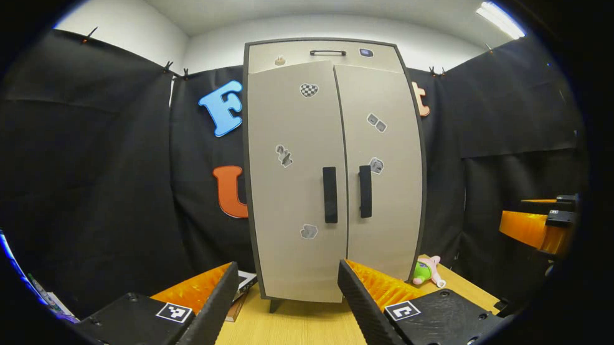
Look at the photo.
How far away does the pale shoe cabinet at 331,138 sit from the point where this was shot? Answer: 17.7 inches.
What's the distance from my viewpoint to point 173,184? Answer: 36.7 inches.
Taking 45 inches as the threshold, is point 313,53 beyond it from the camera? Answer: No.
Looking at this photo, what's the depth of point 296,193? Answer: 18.0 inches.
